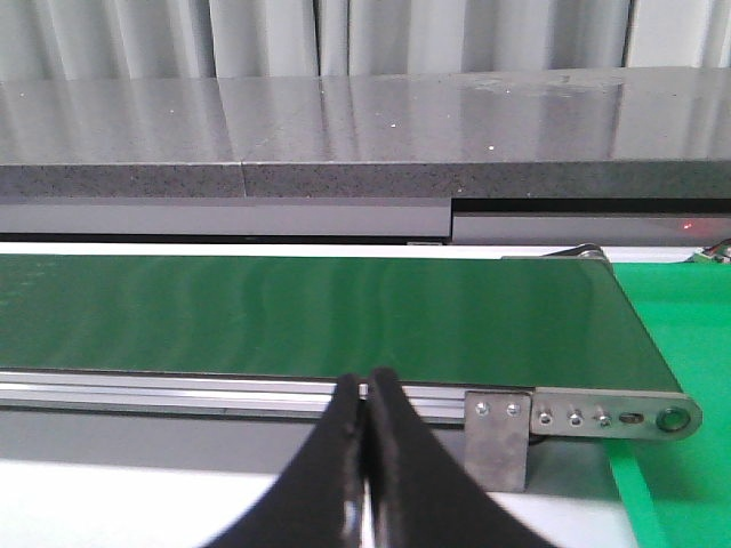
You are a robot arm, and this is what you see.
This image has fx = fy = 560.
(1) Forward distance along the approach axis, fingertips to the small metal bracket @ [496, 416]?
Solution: 15 cm.
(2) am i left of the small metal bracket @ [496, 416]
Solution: Yep.
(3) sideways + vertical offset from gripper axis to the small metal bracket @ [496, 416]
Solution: Right by 7 cm; down by 11 cm.
